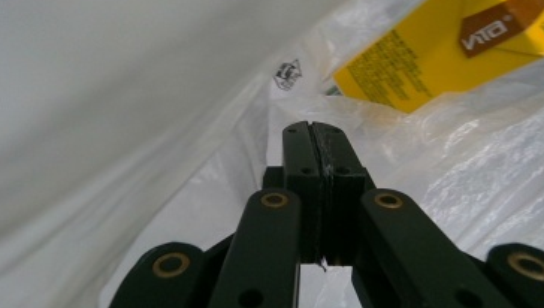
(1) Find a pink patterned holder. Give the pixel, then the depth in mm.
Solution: No pink patterned holder visible.
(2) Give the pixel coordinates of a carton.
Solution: (468, 33)
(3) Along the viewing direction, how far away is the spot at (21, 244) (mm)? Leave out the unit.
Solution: 133
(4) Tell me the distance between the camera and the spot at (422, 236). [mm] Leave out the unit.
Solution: 62
